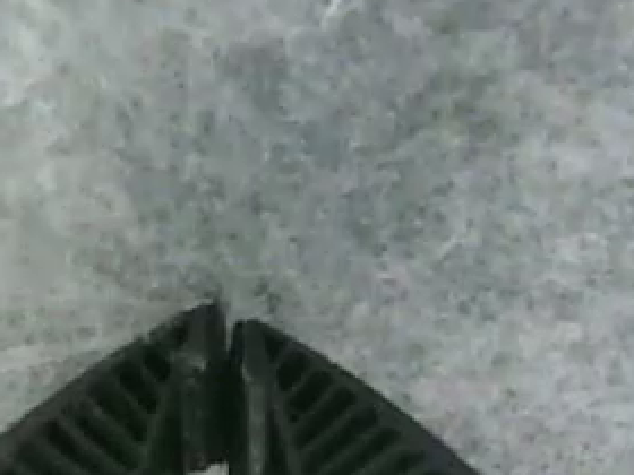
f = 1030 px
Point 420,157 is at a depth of 12.1 cm.
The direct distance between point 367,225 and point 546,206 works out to 2.1 cm.
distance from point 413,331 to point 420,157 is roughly 2.2 cm
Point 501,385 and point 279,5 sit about 5.5 cm from each other.
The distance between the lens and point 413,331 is 12.7 cm.
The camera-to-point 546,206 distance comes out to 12.4 cm.
